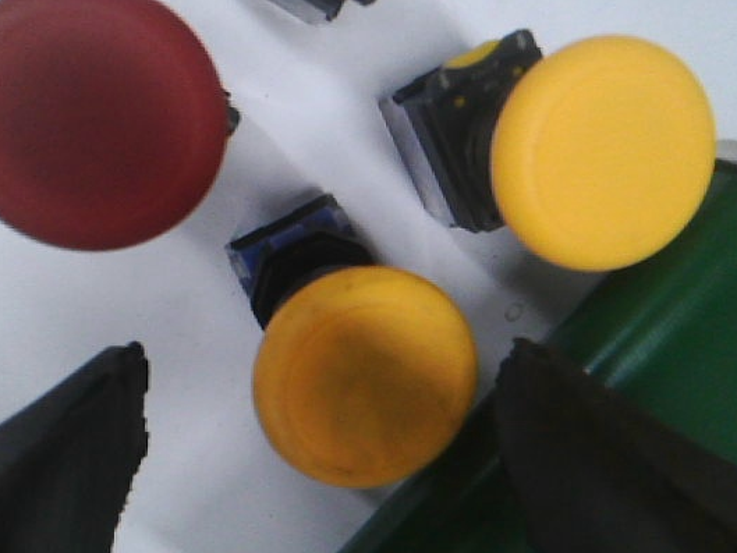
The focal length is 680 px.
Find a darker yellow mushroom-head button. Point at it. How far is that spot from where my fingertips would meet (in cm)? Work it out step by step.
Where the fingertips would meet: pixel (324, 431), depth: about 11.6 cm
Darker yellow mushroom-head button: pixel (364, 374), depth: about 11.2 cm
Forward = object depth - fingertip depth = 11.2 - 11.6 = -0.4 cm
Right of the fingertips: about 0.6 cm
Down from the fingertips: about -1.1 cm
Total distance = sqrt(forward^2 + right^2 + down^2) = sqrt((-0.4)^2 + 0.6^2 + (-1.1)^2) = 1.3 cm
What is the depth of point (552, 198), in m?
0.112
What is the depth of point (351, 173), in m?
0.183
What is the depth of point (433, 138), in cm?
15.0
